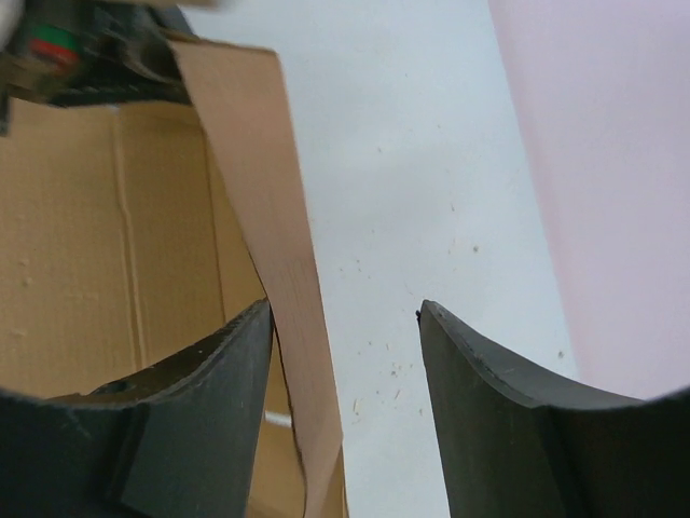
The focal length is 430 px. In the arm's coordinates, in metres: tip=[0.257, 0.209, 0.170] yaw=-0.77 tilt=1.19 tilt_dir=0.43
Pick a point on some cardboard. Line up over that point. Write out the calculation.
Cardboard: pixel (127, 263)
Where the gripper would land: (187, 316)
Gap right in the picture ≈ -0.037 m
Gap up in the picture ≈ 0.031 m
Picture right, in the arm's axes = (cos(yaw), sin(yaw)) = (cos(-0.77), sin(-0.77)) = (0.718, -0.696)
Picture up, in the arm's axes = (-sin(yaw), cos(yaw)) = (0.696, 0.718)
Move = gap right × picture right + gap up × picture up = -0.037 × (0.718, -0.696) + 0.031 × (0.696, 0.718) = (-0.005, 0.048) m
Target = tip + move = (0.257, 0.209) + (-0.005, 0.048) = (0.252, 0.257) m
Distance to move = √((-0.005)² + 0.048²) = 0.048 m
Already lined up (within 0.02 m)? 0.048 ≥ 0.02, so no
